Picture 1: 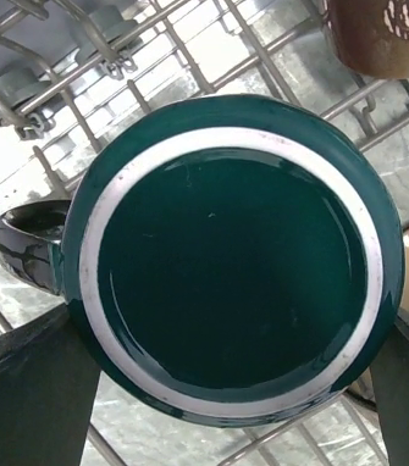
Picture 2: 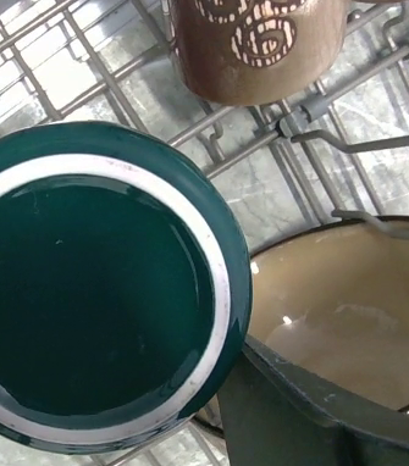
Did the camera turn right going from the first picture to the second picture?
yes
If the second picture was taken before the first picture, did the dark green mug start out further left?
yes
